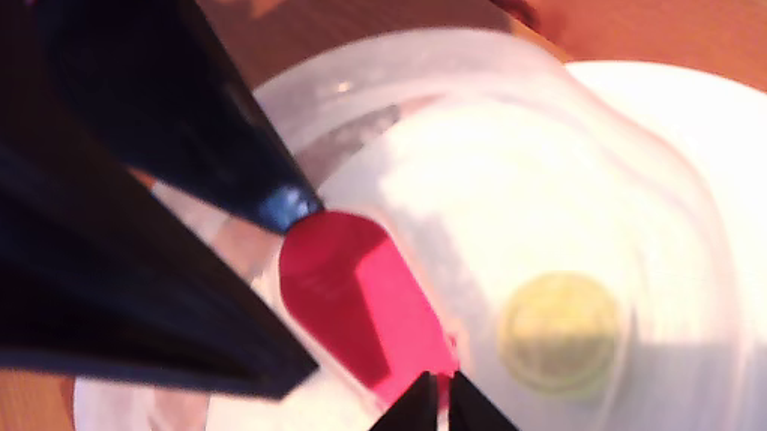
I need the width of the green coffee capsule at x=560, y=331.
Roughly 3.2 cm.
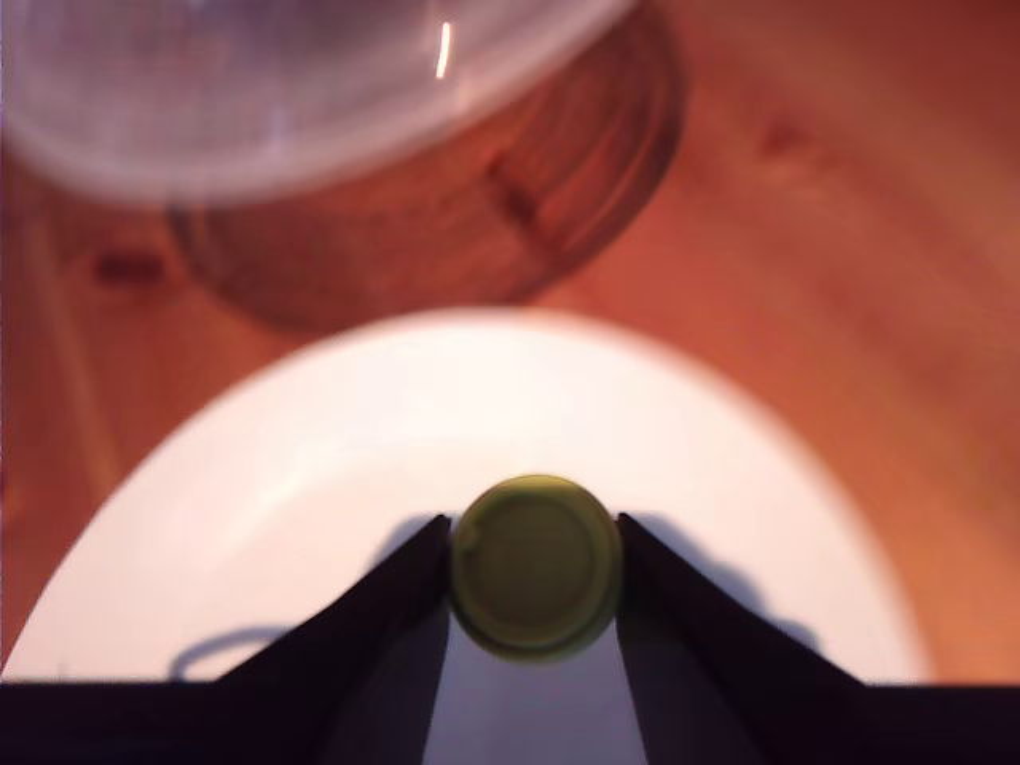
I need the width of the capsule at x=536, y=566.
Roughly 2.8 cm.
